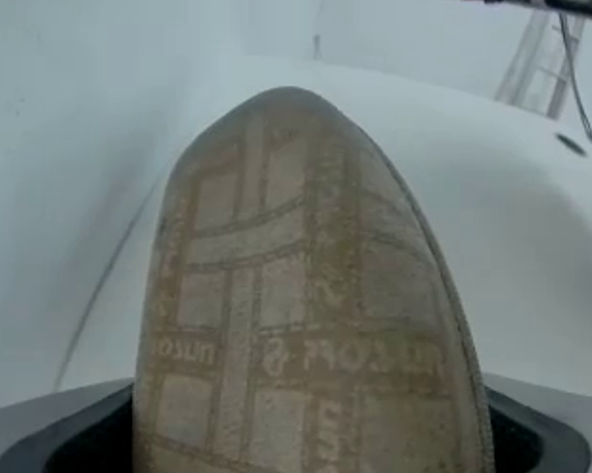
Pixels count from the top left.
**Question:** Compared to the spot at (506,240), how much farther from the lens is the spot at (426,106)?
A. 3.5 inches
B. 6.1 inches
**Answer:** B.

**Question:** Estimate the distance between the camera and the spot at (512,159).
A. 20.8 inches
B. 4.7 inches
C. 7.7 inches
D. 12.7 inches
**Answer:** D.

**Question:** I'm checking: the spot at (474,142) further than 30 inches from the camera?
A. No
B. Yes
**Answer:** A.

**Question:** Estimate the distance between the camera and the spot at (512,226).
A. 4.9 inches
B. 9.4 inches
C. 2.5 inches
D. 1.3 inches
**Answer:** B.

